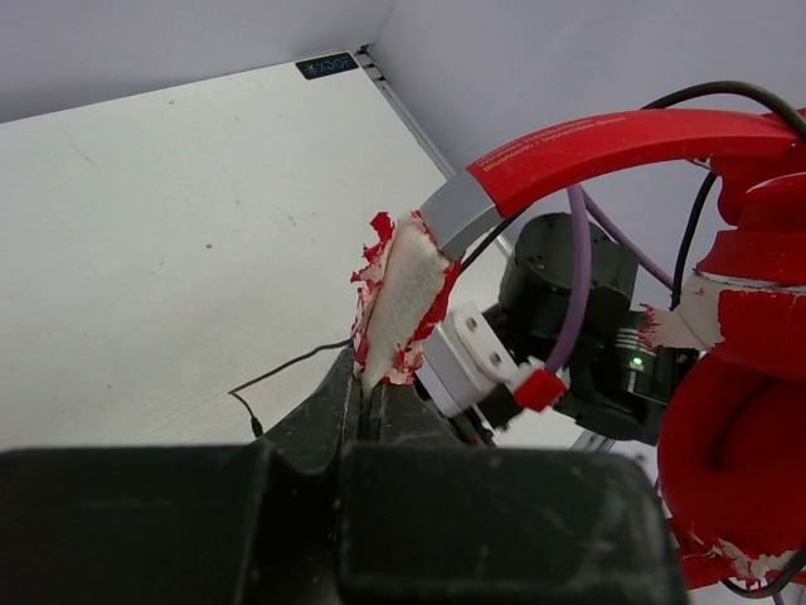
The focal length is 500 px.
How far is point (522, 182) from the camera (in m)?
0.103
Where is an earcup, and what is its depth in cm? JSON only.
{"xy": [732, 446], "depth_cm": 14.0}
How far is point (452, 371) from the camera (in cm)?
22.5
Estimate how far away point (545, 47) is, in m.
0.661
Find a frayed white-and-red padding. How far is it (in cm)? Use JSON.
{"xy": [407, 280], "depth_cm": 10.7}
